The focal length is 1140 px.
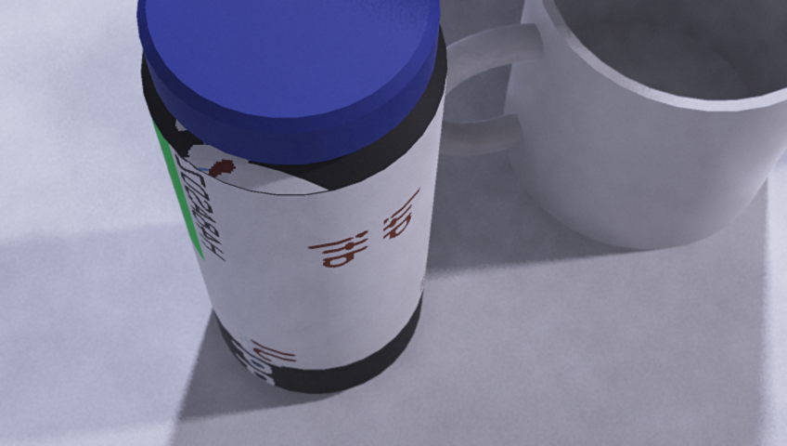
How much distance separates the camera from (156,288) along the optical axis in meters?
0.34

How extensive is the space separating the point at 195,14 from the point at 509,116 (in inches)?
6.02

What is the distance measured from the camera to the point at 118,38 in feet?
1.25

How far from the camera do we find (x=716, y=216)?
33.7cm

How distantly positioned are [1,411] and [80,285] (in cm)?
4.3

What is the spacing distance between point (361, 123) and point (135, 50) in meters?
0.20

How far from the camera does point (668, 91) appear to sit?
0.37 meters

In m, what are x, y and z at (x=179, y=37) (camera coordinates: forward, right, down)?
(0.204, -0.038, -0.033)

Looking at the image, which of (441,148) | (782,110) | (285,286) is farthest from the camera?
(441,148)

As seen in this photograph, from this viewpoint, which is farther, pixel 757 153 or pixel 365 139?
pixel 757 153

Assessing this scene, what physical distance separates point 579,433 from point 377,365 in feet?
0.20

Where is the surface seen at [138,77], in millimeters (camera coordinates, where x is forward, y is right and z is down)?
(373, -84, -48)

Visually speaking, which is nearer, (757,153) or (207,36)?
(207,36)

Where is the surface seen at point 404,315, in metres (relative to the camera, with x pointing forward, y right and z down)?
(0.299, 0.003, 0.024)

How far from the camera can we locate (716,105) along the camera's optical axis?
0.913 ft

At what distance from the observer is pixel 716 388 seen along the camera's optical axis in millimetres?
329

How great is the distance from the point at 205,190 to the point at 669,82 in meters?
0.20

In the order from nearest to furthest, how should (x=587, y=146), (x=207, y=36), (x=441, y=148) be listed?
(x=207, y=36) → (x=587, y=146) → (x=441, y=148)

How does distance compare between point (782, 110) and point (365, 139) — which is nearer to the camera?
point (365, 139)

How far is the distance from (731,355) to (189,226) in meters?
0.17

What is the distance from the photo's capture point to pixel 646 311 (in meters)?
0.34

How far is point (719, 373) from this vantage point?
0.33m

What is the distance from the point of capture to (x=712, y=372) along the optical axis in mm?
332
